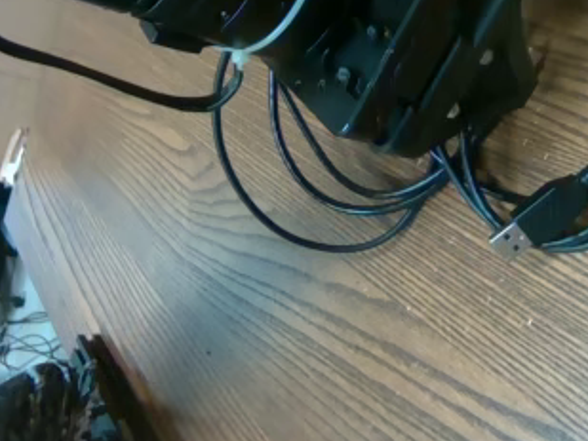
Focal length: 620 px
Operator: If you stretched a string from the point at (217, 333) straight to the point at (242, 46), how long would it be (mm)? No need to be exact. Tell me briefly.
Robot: Just about 293 mm.
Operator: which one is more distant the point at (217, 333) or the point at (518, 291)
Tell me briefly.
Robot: The point at (217, 333) sits farther back.
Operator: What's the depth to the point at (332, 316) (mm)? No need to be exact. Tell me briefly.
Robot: Roughly 352 mm.
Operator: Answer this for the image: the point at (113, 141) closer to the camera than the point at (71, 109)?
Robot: Yep.
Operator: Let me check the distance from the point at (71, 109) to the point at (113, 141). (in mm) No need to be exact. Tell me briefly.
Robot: roughly 160 mm
